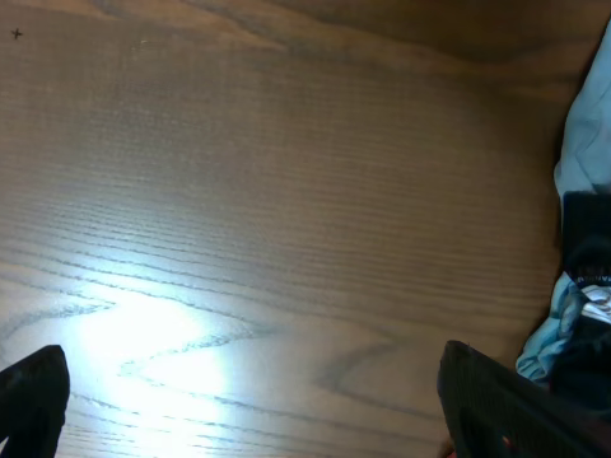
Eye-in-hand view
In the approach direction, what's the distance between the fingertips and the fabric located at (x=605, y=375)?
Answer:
12.8 cm
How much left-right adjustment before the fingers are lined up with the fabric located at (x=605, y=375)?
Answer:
Right by 22.6 cm
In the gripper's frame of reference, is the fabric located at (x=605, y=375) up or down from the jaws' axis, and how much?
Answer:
Down by 12.3 cm
